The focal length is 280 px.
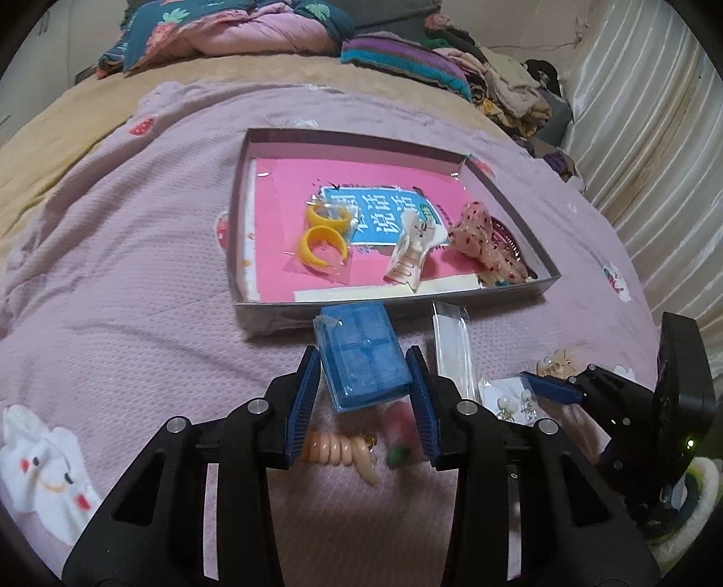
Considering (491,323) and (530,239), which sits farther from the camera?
(530,239)

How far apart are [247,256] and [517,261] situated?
0.238m

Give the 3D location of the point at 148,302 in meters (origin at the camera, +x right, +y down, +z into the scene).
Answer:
(-0.145, 0.010, 0.149)

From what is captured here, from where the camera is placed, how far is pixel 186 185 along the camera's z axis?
21.3 cm

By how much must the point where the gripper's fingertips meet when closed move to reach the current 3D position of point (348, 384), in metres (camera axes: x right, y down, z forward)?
(-0.004, 0.000, -0.034)

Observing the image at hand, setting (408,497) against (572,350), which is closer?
(408,497)

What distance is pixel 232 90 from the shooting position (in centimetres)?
36.1

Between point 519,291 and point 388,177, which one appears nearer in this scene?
point 519,291

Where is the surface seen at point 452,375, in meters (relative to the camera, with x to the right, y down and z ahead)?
(0.056, 0.053, 0.158)

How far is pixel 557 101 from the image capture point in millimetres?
1237

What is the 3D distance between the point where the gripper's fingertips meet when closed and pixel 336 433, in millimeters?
50

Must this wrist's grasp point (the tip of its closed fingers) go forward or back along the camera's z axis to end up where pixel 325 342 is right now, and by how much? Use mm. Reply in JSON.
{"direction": "back", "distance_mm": 23}

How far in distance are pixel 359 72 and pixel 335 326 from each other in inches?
38.62

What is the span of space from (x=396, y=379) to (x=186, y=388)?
11.8cm

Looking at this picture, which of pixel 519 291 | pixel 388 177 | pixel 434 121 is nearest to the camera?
pixel 519 291

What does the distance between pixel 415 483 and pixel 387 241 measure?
192 millimetres

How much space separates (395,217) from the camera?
0.266 meters

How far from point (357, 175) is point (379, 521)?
12.55 inches

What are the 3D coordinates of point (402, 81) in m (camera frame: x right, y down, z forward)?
(0.154, -0.763, 0.814)

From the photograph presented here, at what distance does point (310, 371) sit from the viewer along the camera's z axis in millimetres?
99

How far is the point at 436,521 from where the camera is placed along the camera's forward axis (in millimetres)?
119

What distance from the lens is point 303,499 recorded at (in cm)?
11.5

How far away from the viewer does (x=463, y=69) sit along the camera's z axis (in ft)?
3.738

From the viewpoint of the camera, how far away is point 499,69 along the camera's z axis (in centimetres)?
120.3

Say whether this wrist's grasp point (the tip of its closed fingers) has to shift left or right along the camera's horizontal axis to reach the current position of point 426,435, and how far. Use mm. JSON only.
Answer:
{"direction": "right", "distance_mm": 20}

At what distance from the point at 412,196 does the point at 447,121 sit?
1.361 feet

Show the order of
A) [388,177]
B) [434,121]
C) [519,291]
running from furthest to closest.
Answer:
[434,121] > [388,177] > [519,291]
